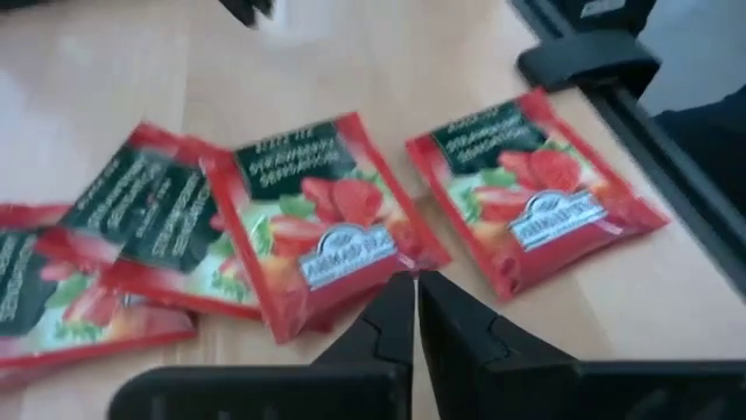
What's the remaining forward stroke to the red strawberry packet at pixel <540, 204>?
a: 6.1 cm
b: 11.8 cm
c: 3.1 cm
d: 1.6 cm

c

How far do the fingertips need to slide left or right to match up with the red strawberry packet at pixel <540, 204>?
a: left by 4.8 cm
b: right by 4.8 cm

b

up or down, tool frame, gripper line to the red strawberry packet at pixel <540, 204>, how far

Up by 1.3 cm

